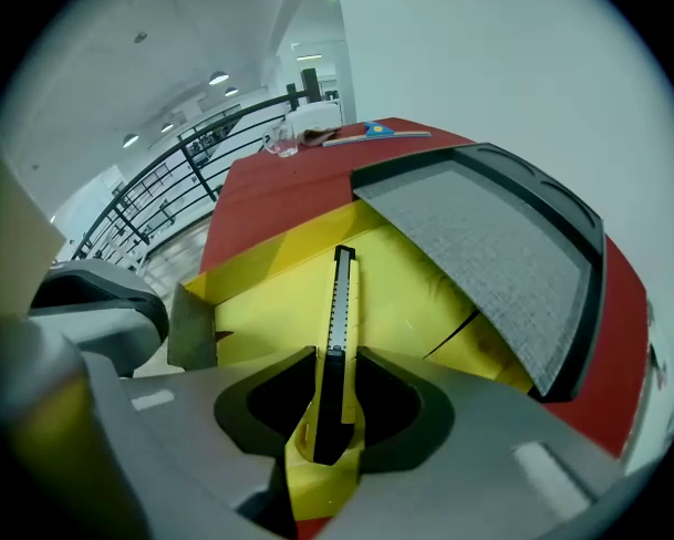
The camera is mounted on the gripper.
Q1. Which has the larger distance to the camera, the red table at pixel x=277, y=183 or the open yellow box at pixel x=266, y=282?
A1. the red table

